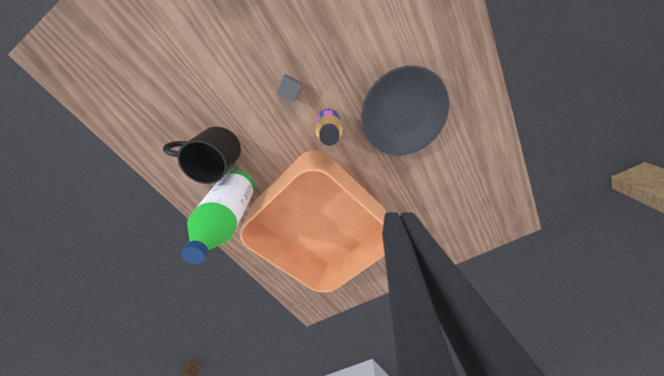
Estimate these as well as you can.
Operator: The bottle seen at (328, 126) or the bowl seen at (405, 110), which one's closer?
Robot: bottle
Operator: how far away is the cube seen at (289, 88) from the camera in this shot
I need it in cm.
Robot: 40.0
Operator: Estimate the camera's range to the mug seen at (204, 156). I need it in cm.
Robot: 47.4
Operator: How far back from the lens is the bin seen at (315, 224)? I need it in cm.
Robot: 56.2
Operator: Give the depth of the spot at pixel (254, 208) relative to the camera. I need it in cm.
Robot: 47.8
Operator: Of the two, the spot at pixel (604, 231) and the spot at pixel (405, 52), which one is farther back?
Robot: spot at pixel (604, 231)
Operator: Note to self: check how much farther the spot at pixel (640, 249) is from the camera than the spot at pixel (246, 236). I need it in cm.
Robot: 100.9
Operator: How far away from the viewer does the spot at pixel (618, 106) sit? I need it in cm.
Robot: 108.7
